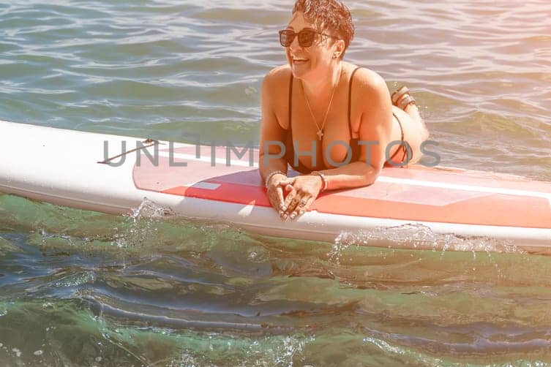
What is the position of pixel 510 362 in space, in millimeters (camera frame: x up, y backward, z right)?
(-688, -4014, 904)

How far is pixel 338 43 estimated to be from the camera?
4.56 m

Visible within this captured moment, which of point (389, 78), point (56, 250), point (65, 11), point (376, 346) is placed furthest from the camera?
point (65, 11)

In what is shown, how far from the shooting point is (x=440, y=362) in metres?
4.03

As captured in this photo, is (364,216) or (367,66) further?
(367,66)

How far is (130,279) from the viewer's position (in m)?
4.74

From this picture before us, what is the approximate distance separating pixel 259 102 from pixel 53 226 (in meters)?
2.32

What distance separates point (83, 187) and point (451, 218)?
1855 millimetres

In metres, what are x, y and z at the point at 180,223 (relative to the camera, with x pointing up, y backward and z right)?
(-0.20, -5.12, -0.47)

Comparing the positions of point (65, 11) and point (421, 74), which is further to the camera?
point (65, 11)

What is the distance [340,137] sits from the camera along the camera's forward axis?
4.88m

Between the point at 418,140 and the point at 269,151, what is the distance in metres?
0.91

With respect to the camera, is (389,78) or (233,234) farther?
(389,78)

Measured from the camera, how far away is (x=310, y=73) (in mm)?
4616

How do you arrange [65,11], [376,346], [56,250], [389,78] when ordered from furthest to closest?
[65,11] → [389,78] → [56,250] → [376,346]

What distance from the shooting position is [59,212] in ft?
17.9

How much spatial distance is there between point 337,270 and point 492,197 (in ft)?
2.69

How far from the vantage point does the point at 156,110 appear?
23.1 feet

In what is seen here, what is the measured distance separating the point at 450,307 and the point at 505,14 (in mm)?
5084

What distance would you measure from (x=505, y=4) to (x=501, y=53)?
1.42 metres

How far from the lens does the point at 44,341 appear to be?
422 centimetres

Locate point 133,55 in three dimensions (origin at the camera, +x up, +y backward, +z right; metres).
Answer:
(0.99, -7.98, -1.10)

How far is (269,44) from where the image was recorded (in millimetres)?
8304
